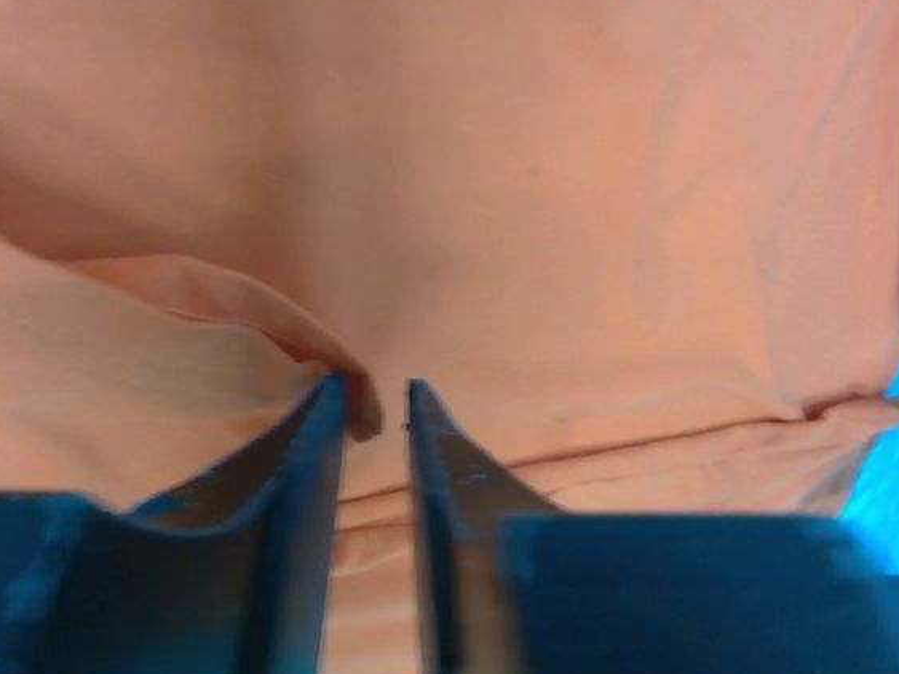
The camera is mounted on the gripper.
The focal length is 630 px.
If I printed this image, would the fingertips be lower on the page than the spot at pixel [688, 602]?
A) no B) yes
A
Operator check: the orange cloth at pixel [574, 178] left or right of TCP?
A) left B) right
B
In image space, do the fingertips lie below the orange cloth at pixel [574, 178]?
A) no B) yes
B
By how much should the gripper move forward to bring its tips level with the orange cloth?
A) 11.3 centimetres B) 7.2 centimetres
B
